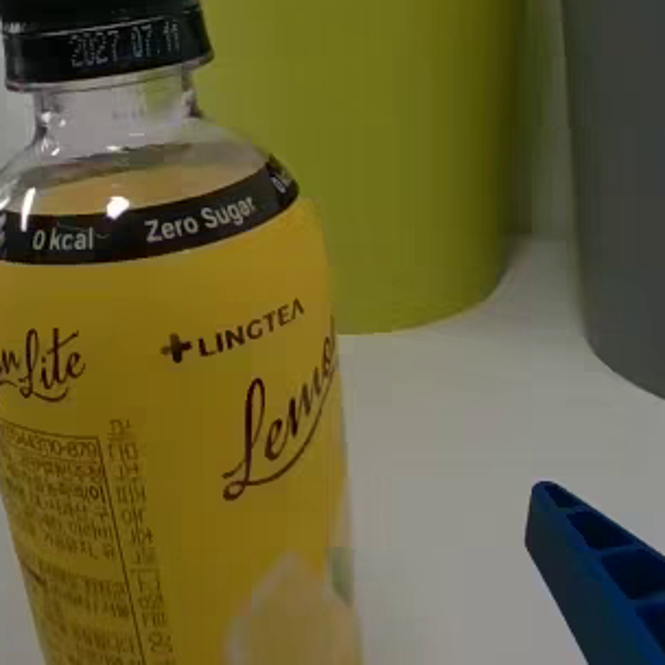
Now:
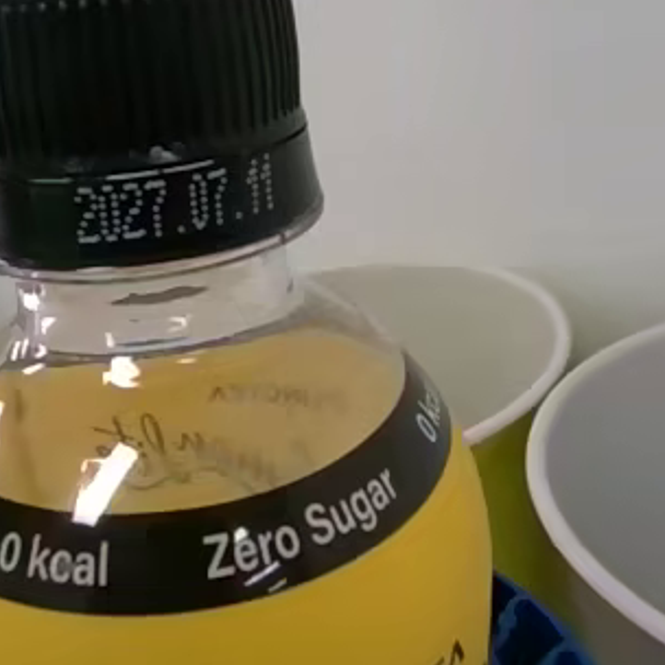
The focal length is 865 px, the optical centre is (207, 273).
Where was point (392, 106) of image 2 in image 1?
out of view
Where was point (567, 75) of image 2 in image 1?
out of view
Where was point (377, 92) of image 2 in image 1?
out of view
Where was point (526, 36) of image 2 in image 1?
out of view
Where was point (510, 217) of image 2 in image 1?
out of view
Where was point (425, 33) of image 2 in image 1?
out of view
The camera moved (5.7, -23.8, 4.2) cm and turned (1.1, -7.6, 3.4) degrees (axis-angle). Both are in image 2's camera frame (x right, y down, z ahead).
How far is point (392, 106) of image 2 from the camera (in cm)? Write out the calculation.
In image 1: out of view, so can't triangulate
Depth ≈ 44.0 cm
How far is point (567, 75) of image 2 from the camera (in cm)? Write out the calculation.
In image 1: out of view, so can't triangulate
Depth ≈ 37.0 cm
